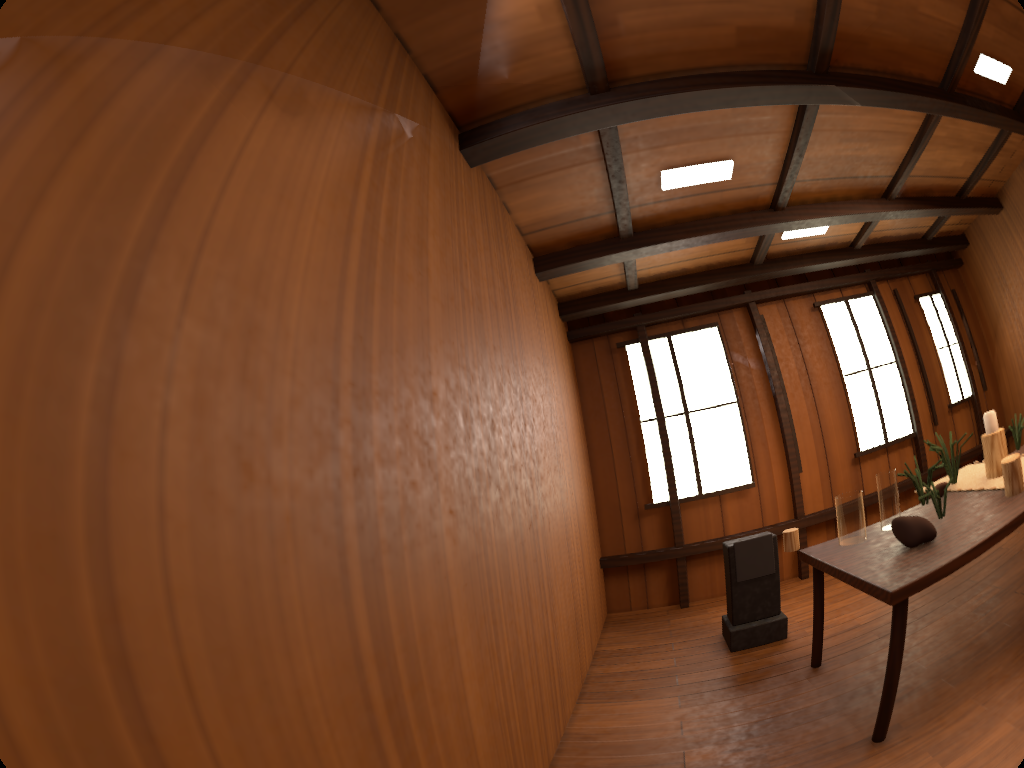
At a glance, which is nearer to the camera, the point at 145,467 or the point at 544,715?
the point at 145,467

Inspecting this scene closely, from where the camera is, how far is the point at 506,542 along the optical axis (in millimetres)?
1342

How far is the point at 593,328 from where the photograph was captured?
399.8 centimetres

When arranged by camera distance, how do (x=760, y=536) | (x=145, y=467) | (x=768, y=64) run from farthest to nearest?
1. (x=760, y=536)
2. (x=768, y=64)
3. (x=145, y=467)

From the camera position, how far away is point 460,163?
1.721 m

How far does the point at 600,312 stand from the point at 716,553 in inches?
108.48

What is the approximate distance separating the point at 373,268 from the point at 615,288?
10.781 feet

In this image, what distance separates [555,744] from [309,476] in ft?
6.133

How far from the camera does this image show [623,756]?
3.722 ft

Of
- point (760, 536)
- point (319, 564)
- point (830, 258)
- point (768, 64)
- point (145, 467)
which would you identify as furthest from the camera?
point (830, 258)

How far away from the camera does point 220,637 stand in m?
0.323

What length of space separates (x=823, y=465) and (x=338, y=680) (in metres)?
4.334

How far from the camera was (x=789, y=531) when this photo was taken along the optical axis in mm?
1675

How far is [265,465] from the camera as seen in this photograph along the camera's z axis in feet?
1.625

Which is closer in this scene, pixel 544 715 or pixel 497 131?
pixel 544 715

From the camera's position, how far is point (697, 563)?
322.7cm

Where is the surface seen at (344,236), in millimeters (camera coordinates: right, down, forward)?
(-388, -342, 783)

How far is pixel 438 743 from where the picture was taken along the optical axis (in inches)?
24.79

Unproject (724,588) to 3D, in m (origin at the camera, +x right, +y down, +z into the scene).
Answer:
(2.138, 2.058, 3.056)

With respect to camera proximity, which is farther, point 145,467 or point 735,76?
point 735,76

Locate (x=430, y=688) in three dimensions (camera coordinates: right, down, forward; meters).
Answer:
(-0.193, 0.722, 0.692)

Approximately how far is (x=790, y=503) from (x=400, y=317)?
13.060 feet

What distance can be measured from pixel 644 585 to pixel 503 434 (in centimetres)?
291.1
